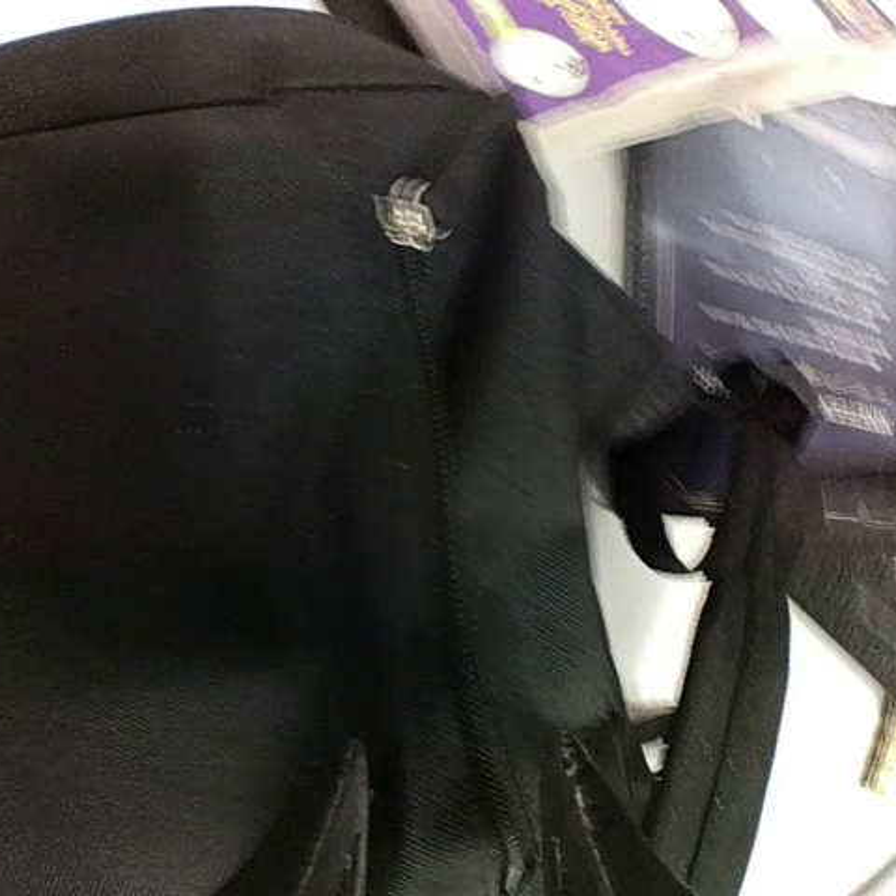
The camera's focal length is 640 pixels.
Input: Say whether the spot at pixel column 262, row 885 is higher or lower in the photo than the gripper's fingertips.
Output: Lower
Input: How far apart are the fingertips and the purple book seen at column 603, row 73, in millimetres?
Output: Approximately 173 mm
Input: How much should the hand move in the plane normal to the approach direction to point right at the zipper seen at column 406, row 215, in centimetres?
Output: Left 1.4 cm, up 7.2 cm
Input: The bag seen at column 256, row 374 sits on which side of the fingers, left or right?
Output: Left
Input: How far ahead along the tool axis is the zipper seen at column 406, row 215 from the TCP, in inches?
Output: Approximately 3.6 in
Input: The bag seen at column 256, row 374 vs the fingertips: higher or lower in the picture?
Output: Higher
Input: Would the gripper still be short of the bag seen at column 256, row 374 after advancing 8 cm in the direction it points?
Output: No
